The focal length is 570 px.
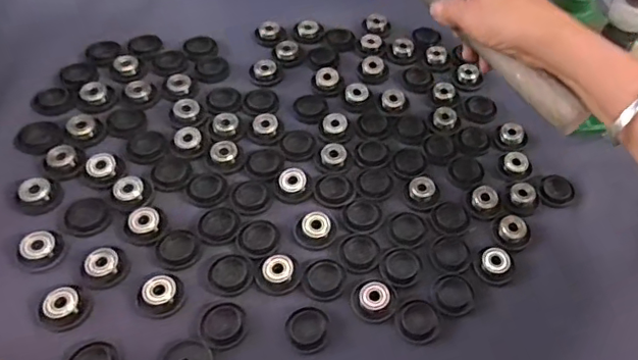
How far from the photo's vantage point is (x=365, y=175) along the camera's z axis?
0.49 m

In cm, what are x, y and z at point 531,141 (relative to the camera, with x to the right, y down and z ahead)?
(20.1, -3.6, 50.7)

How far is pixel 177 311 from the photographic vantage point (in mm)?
426

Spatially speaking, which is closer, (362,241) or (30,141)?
(362,241)

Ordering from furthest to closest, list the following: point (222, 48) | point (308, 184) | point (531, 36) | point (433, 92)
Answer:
point (222, 48), point (433, 92), point (308, 184), point (531, 36)

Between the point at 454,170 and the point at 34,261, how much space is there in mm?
331

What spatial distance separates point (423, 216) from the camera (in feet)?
1.51

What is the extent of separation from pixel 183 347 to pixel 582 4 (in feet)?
1.70

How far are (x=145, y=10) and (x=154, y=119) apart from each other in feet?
0.53

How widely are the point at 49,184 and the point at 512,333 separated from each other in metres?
0.38

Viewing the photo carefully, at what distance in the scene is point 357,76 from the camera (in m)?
0.56

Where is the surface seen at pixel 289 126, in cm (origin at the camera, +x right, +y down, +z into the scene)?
(-2.2, -4.8, 52.4)

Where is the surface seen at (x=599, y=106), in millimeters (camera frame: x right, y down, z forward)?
(197, -51, 369)

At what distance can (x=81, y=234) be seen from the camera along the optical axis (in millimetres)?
468

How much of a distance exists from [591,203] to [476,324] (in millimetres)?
158

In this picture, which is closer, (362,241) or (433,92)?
(362,241)

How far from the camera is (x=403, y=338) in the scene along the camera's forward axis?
1.324 ft

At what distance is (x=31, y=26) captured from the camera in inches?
24.23

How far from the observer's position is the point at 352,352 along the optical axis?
40.3 cm

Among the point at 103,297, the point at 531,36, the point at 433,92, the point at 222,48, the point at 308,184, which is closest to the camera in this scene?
the point at 531,36

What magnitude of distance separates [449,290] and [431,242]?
4.3 centimetres

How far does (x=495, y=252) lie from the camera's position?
1.405 ft

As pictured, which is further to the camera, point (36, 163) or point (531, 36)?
point (36, 163)
